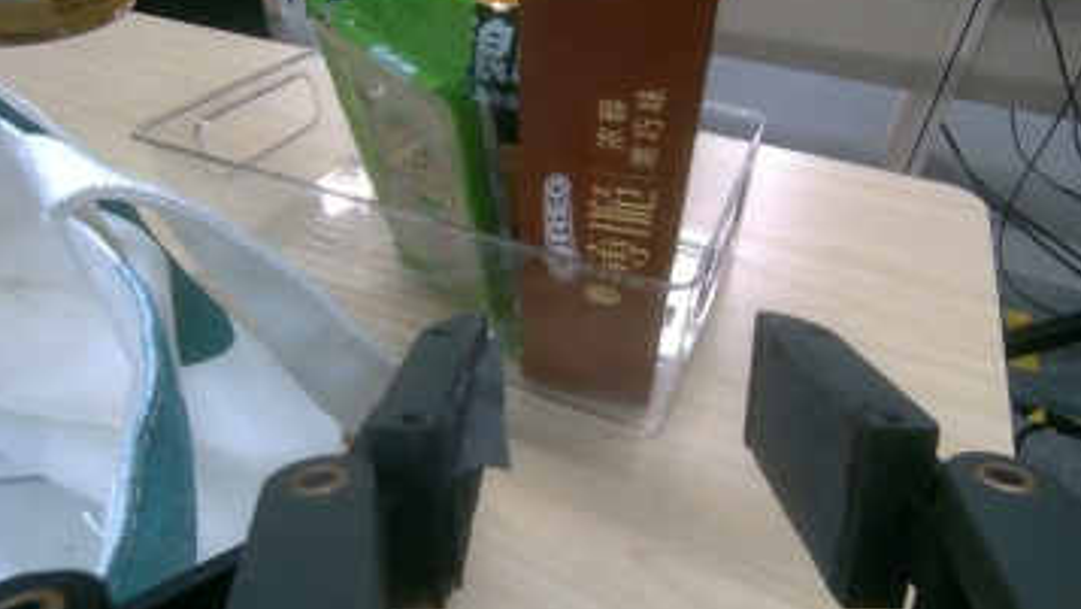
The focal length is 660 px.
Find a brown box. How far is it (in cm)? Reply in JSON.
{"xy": [616, 10], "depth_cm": 17.4}
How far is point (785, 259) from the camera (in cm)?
36.7
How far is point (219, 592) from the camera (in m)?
0.063
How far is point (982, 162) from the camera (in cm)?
186.5
